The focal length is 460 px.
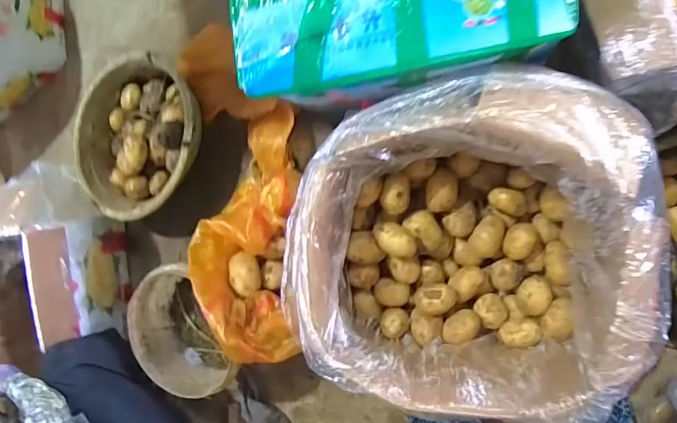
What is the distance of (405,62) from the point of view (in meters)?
0.587

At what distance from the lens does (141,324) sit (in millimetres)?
889

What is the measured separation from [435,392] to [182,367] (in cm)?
53.5

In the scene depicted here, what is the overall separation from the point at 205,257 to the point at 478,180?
507mm

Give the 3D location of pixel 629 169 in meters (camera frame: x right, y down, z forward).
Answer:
(0.378, -0.068, 0.527)

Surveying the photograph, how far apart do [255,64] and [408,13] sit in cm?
21.3

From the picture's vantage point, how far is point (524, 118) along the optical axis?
0.557 meters

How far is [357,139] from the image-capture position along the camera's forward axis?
630 millimetres

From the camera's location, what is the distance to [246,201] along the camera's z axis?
0.927 metres

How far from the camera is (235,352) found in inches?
30.30

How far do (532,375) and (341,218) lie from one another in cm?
39.3

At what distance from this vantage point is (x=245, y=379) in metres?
1.021

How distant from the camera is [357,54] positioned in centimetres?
59.4

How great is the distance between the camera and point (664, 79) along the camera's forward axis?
0.536 meters

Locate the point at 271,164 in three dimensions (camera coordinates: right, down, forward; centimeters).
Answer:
(-13.5, -9.4, 91.4)

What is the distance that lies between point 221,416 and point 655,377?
41.31 inches

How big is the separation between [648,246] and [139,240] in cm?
109.4

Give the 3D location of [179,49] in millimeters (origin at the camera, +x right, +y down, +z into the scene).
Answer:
(-396, -384, 1013)
